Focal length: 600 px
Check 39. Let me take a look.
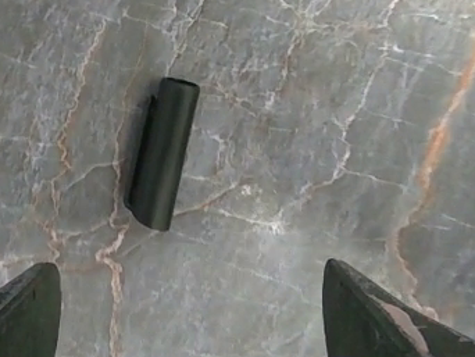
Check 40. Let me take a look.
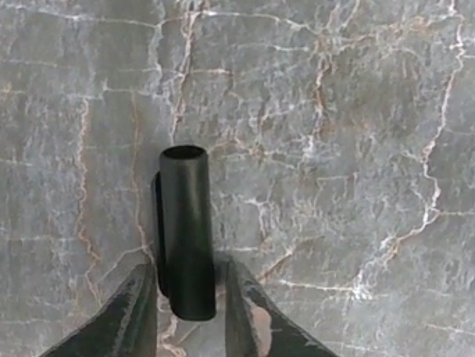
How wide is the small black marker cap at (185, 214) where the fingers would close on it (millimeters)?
14 mm

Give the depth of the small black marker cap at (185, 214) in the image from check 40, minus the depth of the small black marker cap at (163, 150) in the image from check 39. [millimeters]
-28 mm

